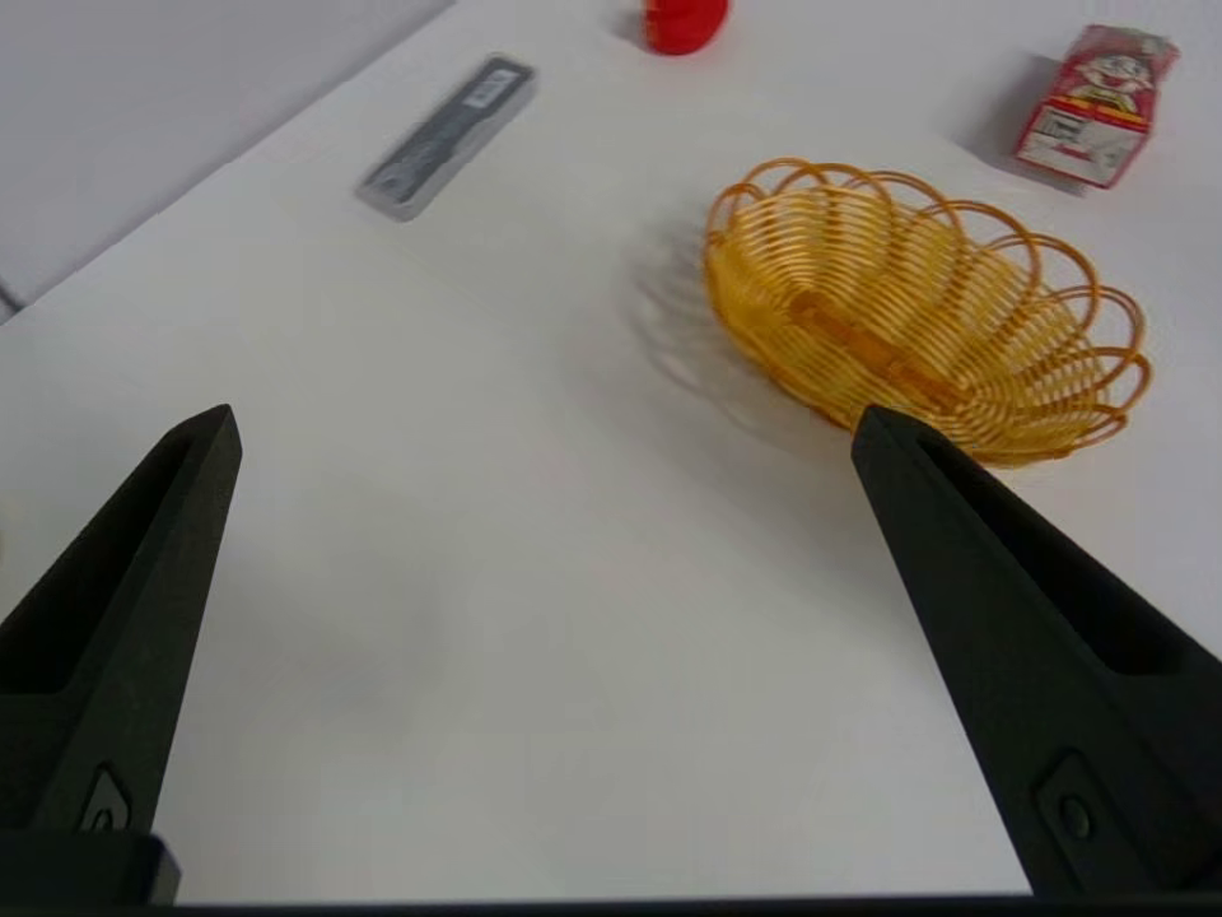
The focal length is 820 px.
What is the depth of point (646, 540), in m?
0.35
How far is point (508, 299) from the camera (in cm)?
41.8
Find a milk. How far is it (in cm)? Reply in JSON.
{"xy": [1095, 101], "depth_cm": 37.8}
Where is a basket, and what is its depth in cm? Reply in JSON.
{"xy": [923, 319], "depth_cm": 36.4}
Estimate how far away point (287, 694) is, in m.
0.34
